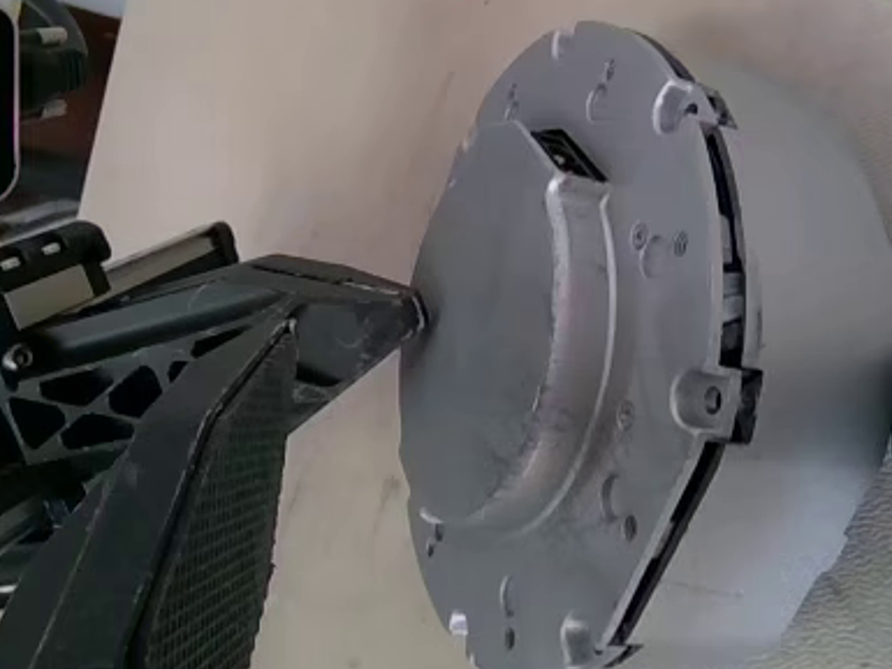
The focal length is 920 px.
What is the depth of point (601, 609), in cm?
9.3
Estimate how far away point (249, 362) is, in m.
0.092
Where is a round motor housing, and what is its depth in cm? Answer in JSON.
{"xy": [652, 369], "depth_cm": 9.1}
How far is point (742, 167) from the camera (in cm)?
9.2
